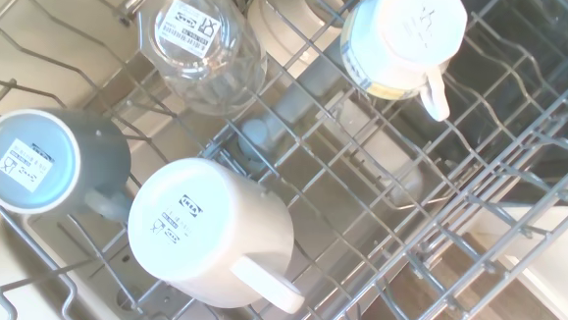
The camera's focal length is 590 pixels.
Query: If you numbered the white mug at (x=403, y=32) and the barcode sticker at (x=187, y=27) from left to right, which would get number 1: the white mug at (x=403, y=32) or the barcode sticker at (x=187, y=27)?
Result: The barcode sticker.
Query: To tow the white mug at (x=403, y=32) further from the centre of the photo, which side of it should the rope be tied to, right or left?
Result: Right.
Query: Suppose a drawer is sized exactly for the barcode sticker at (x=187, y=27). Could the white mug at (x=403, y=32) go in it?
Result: No.
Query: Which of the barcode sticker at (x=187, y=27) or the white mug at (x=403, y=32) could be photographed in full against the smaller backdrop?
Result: The barcode sticker.
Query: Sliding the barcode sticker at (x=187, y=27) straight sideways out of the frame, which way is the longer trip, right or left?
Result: Right.
